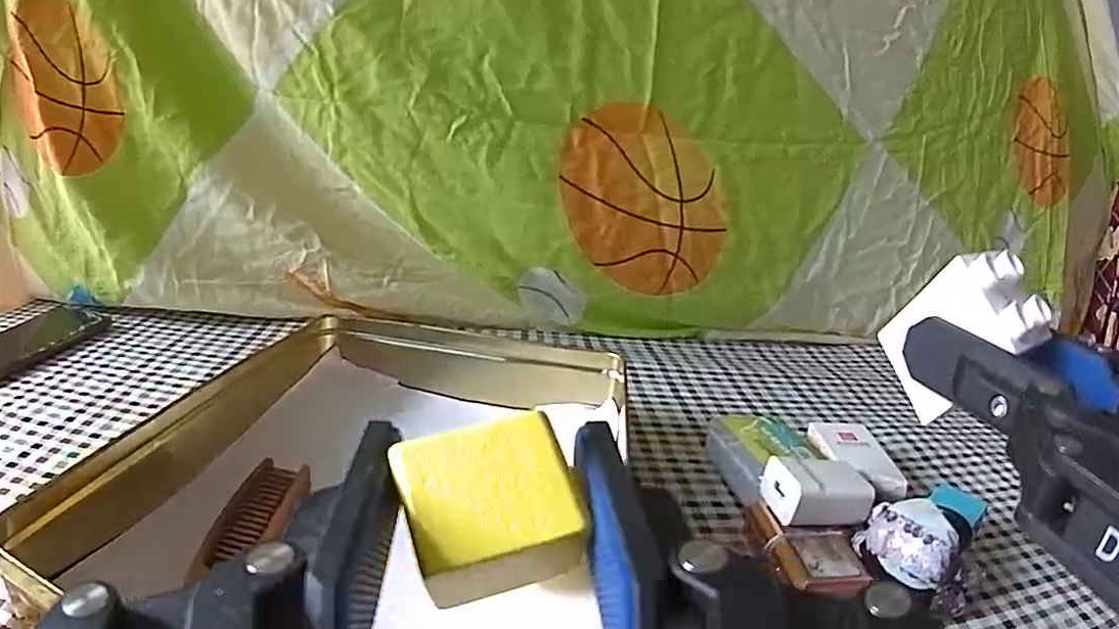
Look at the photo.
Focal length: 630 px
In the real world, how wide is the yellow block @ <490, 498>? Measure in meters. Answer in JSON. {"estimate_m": 0.028}
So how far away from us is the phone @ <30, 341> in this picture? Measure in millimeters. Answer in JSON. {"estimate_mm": 399}
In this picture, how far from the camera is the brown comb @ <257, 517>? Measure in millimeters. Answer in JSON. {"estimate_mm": 230}
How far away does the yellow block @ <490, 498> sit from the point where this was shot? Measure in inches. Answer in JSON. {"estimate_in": 3.9}
